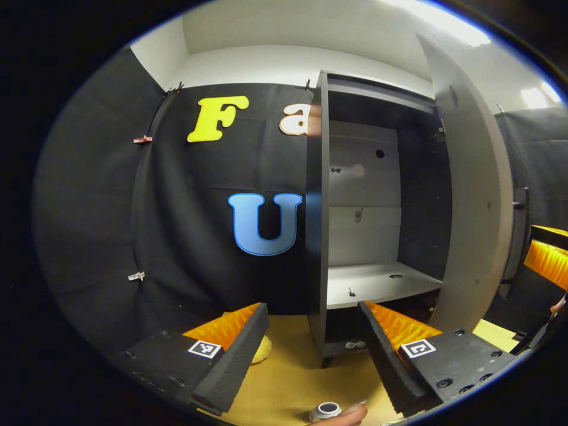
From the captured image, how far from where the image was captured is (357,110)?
48.9 centimetres

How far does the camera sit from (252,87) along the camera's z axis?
82.8cm

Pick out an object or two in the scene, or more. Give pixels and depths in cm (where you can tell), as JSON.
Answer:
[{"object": "small bottle", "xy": [326, 409]}, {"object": "dark cabinet", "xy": [318, 236], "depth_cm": 38.9}]

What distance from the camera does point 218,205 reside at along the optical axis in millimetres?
806

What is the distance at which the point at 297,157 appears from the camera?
2.776 feet

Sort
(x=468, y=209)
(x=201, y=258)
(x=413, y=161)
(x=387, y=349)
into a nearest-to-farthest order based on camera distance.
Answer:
1. (x=387, y=349)
2. (x=468, y=209)
3. (x=413, y=161)
4. (x=201, y=258)

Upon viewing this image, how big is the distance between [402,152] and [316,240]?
55.2 centimetres

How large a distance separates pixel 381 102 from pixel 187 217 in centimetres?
88.7

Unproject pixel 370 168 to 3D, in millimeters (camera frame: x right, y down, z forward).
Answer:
(321, -193, 644)

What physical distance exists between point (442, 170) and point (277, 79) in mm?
1018

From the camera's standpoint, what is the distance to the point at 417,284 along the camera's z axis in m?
0.40

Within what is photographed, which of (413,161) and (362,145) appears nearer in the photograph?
(413,161)

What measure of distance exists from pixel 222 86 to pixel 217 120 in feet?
0.93

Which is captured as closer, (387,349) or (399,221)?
(387,349)

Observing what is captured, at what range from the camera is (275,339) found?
62.6 centimetres

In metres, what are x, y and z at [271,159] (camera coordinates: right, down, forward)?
(-0.060, -0.277, 0.835)

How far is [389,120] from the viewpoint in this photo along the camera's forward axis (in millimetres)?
523

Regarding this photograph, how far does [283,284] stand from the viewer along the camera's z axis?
82.6 centimetres
